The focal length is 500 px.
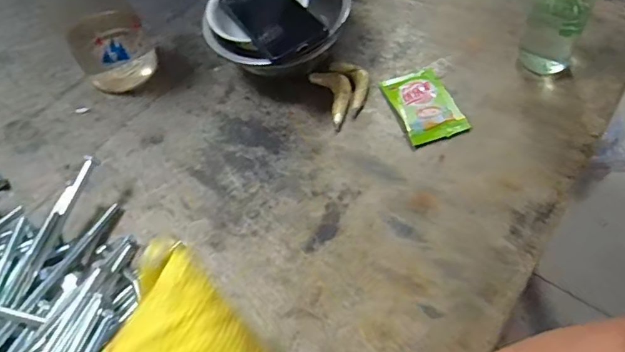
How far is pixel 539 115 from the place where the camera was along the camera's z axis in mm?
603

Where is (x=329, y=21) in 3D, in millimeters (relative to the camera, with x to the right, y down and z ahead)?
(23, -203, 649)

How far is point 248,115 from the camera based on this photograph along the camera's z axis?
0.646 meters

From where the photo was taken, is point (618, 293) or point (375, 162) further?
point (618, 293)

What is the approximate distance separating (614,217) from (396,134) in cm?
95.2

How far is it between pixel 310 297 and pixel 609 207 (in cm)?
108.8

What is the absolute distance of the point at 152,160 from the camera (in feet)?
2.036

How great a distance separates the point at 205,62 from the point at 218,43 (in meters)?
0.087

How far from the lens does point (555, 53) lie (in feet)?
2.126

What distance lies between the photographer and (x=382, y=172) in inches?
22.90

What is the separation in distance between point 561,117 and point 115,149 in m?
0.552

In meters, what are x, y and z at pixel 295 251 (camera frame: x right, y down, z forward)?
(-0.017, 0.080, 0.541)

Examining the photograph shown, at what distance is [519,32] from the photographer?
681 mm

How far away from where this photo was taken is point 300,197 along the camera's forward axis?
57.3 centimetres

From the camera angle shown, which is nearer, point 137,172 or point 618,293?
point 137,172

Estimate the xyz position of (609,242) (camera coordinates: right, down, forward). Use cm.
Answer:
(74.4, 16.8, 119.2)

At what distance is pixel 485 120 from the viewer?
0.601 meters

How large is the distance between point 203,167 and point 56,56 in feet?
1.007

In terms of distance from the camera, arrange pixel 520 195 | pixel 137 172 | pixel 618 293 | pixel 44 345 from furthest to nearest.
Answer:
pixel 618 293
pixel 137 172
pixel 520 195
pixel 44 345

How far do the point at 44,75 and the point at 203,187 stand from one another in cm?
30.9

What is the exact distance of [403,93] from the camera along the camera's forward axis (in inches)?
24.80

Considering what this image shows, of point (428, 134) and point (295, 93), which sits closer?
point (428, 134)

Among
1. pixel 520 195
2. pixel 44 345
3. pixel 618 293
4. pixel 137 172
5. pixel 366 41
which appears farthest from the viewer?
pixel 618 293
